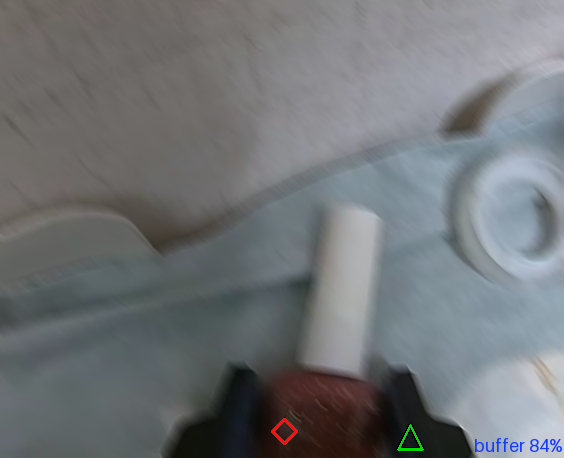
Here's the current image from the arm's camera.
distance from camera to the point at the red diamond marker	4 inches
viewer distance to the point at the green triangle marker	3 inches
